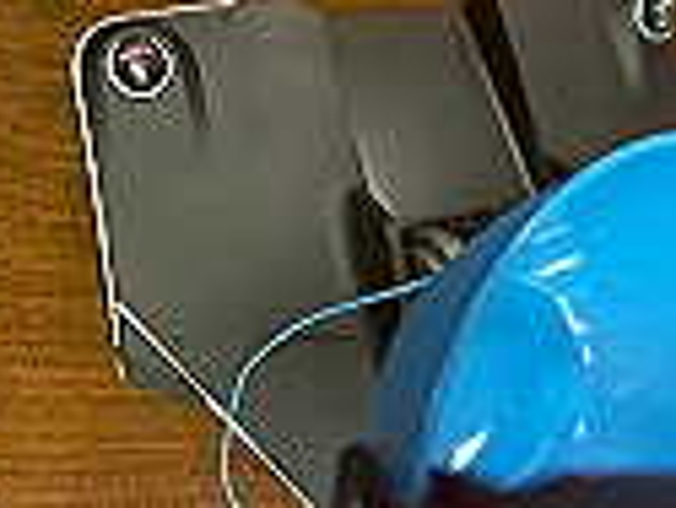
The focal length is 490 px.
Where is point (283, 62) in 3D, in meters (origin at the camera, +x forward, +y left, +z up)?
(0.443, 0.050, 0.175)

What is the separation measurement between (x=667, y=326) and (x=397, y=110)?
36.8 centimetres

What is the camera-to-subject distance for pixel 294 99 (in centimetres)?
44.0

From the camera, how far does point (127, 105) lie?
39.9 centimetres

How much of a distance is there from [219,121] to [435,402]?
362 mm

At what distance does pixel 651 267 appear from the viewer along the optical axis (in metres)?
0.182

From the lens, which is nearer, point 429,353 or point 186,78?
point 429,353

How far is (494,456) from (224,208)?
0.959 feet

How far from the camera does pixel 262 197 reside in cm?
41.7

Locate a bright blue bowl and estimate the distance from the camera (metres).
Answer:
(597,326), 0.193 metres

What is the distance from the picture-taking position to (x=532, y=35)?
0.524m

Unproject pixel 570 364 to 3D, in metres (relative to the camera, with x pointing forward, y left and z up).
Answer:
(0.194, -0.087, -0.042)

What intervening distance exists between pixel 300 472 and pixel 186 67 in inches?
13.89

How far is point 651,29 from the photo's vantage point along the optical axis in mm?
559

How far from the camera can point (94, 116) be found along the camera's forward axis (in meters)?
0.390

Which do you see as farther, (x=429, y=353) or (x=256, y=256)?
(x=256, y=256)

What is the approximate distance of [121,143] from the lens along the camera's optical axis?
1.292 ft

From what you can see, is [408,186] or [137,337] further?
[408,186]
